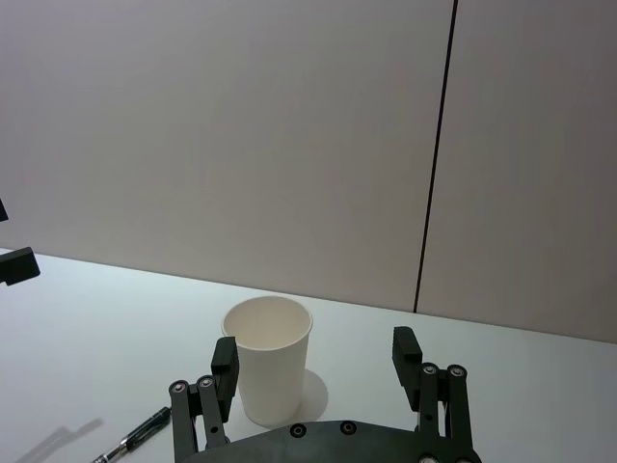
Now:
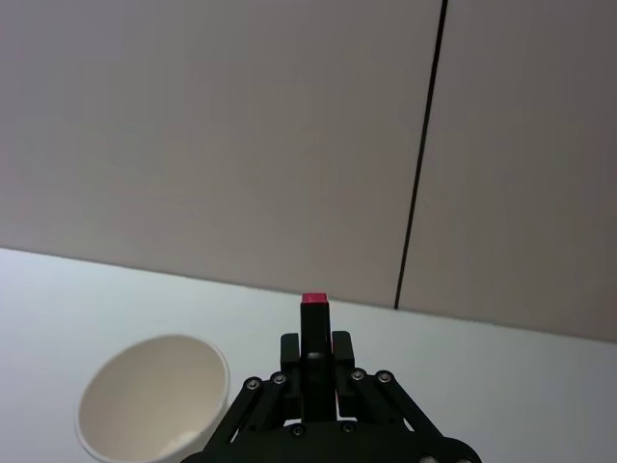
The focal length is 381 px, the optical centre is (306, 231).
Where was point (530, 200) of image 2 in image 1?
[507, 223]
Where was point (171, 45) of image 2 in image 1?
[264, 119]
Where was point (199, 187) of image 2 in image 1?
[269, 215]
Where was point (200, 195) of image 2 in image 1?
[269, 221]
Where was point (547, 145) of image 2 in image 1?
[513, 184]
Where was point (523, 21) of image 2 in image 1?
[489, 109]
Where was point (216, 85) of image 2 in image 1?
[291, 144]
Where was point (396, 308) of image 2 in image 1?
[415, 312]
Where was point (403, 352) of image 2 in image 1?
[420, 340]
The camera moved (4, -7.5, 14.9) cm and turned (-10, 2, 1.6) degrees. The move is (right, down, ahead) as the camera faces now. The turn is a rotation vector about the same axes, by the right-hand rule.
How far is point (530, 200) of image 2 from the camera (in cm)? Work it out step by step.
Same point in image 1: (507, 223)
Lens distortion: small
Corrected for the turn = (507, 223) rotated by (10, -2, -1.6) degrees = (493, 151)
Shift in y = 151 - 200 = -49 px
Pixels from centre = 151 - 231 = -80 px
Depth = (focal length · move down - pixels from centre · move ahead) / shift = (381 · (-7.5) - (-80) · 14.9) / (-49) = (-2857.5 - (-1192)) / (-49) = -1665.5 / (-49) = 34.0 cm
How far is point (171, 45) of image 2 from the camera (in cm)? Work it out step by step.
Same point in image 1: (264, 119)
Lens distortion: small
Corrected for the turn = (264, 119) rotated by (10, -2, -1.6) degrees = (243, 43)
Shift in x = 243 - 171 = 72 px
Pixels from centre = 243 - 306 = -63 px
Depth = (focal length · move right - pixels from centre · move ahead) / shift = (381 · 4 - (-63) · 14.9) / 72 = (1524 - (-938.7)) / 72 = 2462.7 / 72 = 34.2 cm
